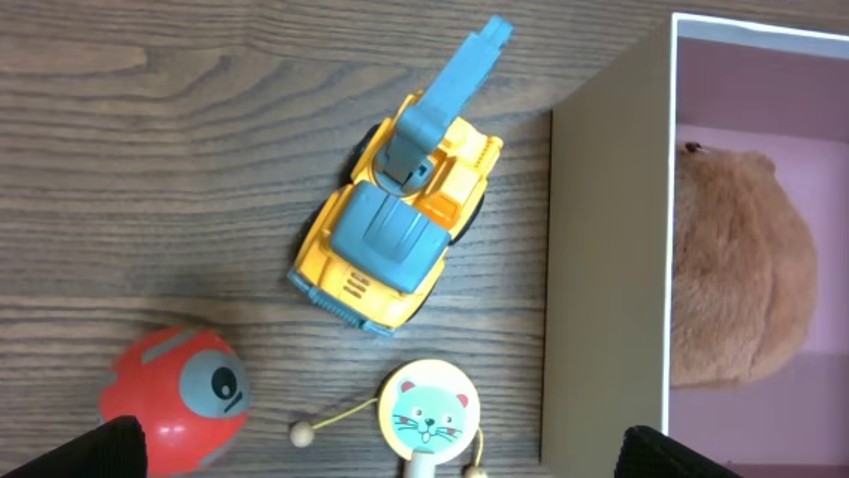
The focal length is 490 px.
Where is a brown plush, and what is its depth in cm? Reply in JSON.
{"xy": [746, 260], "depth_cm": 18.4}
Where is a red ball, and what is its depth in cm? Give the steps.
Position in the image: (178, 387)
Edge pixels: (136, 344), (223, 452)
Size in the image = sqrt((223 - 136)^2 + (452 - 344)^2) = 139 px
True size ≈ 5.5 cm
Distance = focal length * true size / size in the image = 490 * 5.5 / 139 = 19.4 cm
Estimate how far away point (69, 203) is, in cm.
22.9
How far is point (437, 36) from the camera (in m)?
0.26
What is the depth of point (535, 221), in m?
0.26
